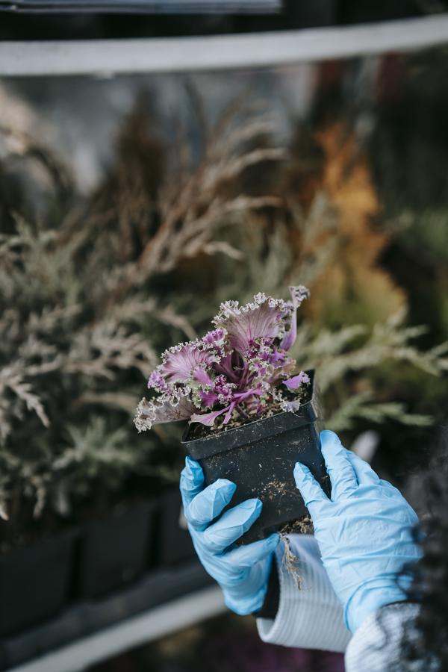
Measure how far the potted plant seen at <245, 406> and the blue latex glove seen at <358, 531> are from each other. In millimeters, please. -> 137
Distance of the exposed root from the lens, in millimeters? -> 665
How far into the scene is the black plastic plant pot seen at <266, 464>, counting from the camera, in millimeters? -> 681
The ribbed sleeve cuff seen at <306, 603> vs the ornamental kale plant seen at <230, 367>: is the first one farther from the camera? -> yep
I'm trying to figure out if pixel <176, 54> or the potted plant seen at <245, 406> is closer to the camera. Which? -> potted plant seen at <245, 406>
